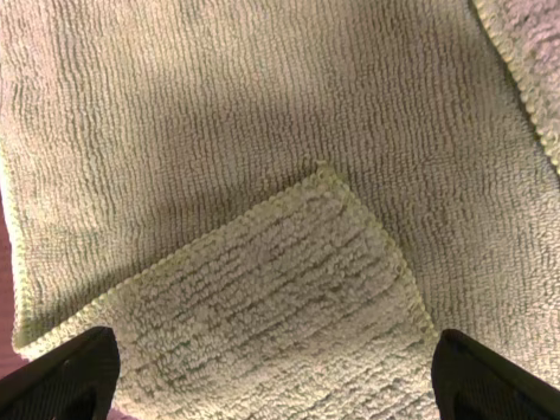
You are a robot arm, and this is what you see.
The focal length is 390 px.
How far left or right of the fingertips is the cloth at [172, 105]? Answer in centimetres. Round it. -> It comes to 3 centimetres left.
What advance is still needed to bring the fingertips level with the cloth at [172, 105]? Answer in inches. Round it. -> Approximately 2 inches.
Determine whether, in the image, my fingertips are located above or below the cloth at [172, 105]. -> The fingertips appear below the cloth at [172, 105] in the image.
